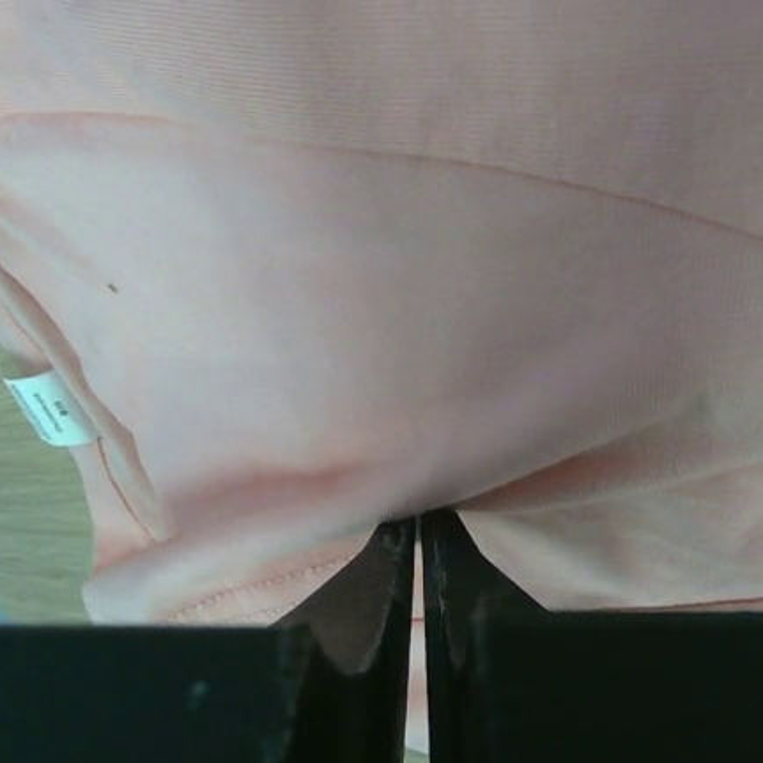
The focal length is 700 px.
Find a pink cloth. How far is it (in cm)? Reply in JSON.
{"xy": [624, 278], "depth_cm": 10.3}
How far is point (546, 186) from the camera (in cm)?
10.2
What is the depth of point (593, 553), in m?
0.139
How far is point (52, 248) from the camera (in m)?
0.165
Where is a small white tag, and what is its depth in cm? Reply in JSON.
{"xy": [61, 423], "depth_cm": 20.7}
